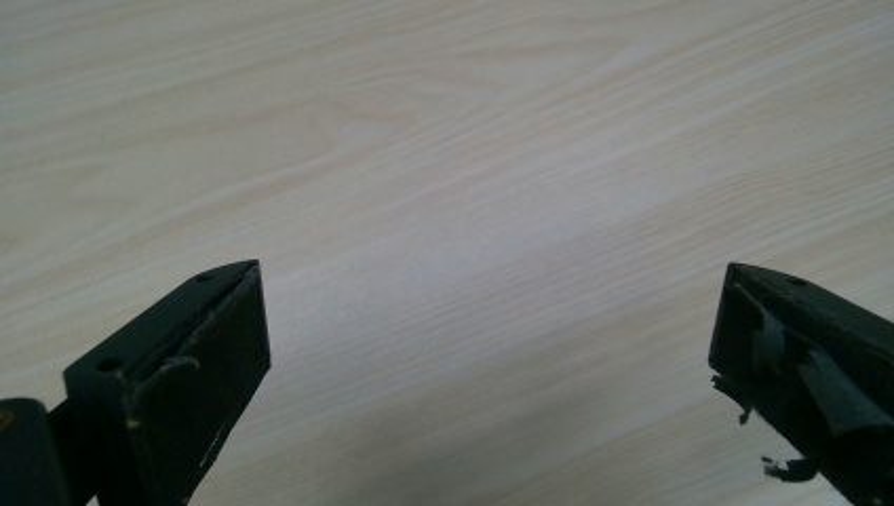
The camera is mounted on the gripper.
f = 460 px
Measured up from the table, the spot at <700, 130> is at 0.000 m.
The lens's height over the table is 0.138 m.
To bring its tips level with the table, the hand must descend 0.033 m.
